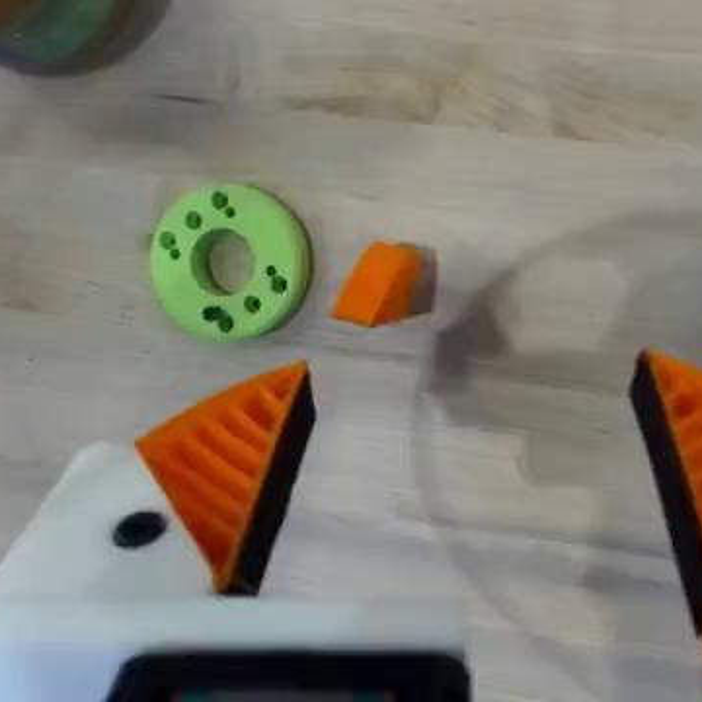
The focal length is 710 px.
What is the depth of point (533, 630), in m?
0.41
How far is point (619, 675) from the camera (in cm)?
40.9
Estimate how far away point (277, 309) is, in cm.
39.8
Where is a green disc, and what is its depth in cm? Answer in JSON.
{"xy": [227, 211], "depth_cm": 40.1}
